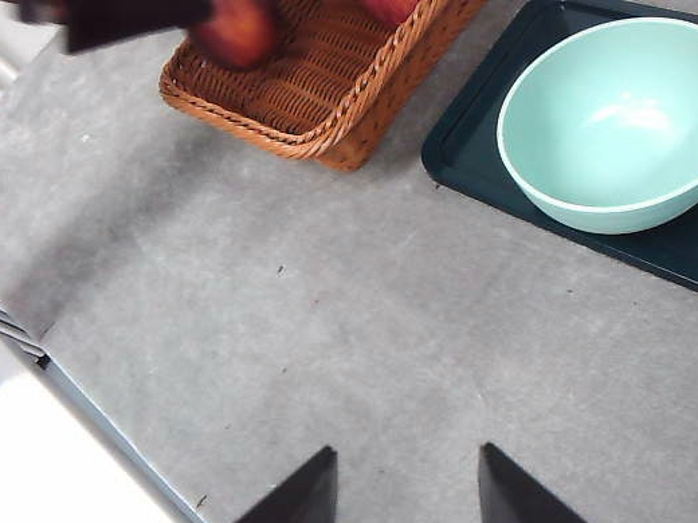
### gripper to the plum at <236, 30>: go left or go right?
Left

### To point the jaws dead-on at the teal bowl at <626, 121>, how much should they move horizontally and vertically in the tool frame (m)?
0.128 meters right; 0.052 meters up

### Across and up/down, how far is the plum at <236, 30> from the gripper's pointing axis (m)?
0.112 meters left; 0.106 meters up

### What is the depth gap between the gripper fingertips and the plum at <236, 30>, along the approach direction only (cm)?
~34.3 centimeters

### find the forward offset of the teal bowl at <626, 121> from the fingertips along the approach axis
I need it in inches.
~10.6 inches

